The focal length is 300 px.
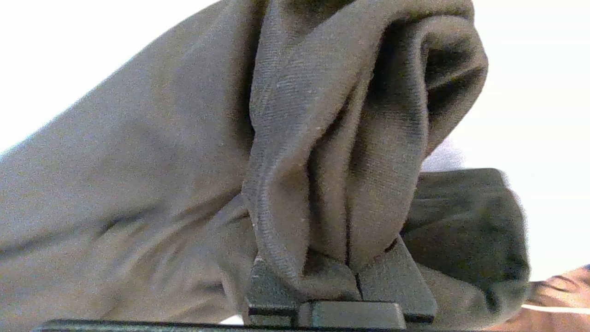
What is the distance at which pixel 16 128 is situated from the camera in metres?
0.167

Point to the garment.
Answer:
(185, 162)
